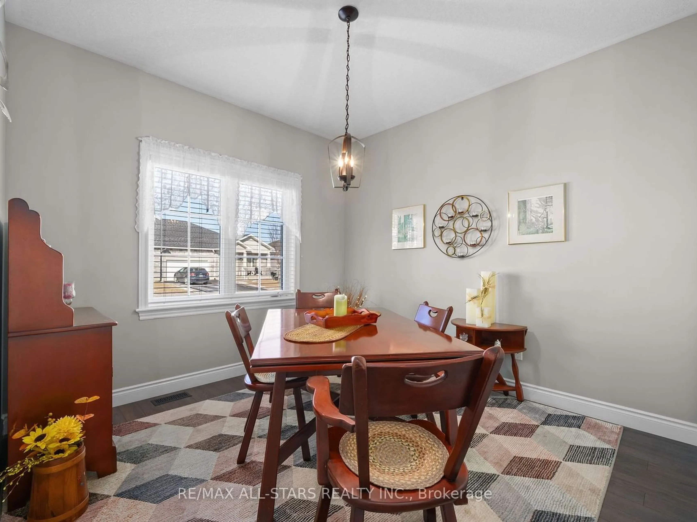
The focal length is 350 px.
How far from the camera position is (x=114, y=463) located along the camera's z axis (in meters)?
1.80

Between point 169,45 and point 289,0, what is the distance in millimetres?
1055

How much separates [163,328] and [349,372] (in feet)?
8.69

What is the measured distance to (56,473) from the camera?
1.44m

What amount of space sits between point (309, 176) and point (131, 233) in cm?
208

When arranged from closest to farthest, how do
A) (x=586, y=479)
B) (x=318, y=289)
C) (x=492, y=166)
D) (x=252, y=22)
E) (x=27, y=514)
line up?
(x=27, y=514), (x=586, y=479), (x=252, y=22), (x=492, y=166), (x=318, y=289)

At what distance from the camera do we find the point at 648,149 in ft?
8.29

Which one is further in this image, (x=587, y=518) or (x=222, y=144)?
(x=222, y=144)

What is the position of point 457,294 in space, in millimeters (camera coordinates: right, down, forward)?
(1068, 334, 3510)

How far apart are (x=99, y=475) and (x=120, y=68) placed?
9.48 feet

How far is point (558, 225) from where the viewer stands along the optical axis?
2.89 meters

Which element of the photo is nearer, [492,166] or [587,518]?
[587,518]

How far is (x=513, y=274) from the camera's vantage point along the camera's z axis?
3.16 metres

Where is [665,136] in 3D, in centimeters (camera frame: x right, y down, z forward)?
(213, -84, 247)

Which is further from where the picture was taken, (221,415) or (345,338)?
(221,415)

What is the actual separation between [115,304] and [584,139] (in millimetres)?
3898

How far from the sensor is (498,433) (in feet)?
7.90

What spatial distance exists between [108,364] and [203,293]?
157cm

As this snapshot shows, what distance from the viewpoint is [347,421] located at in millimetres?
1018

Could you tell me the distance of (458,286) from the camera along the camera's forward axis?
11.5 feet

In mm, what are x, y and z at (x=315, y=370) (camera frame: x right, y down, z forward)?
(-127, 410, 1318)

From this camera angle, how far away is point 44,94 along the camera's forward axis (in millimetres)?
2392

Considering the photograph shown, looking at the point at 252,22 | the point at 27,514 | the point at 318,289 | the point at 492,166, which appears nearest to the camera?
the point at 27,514
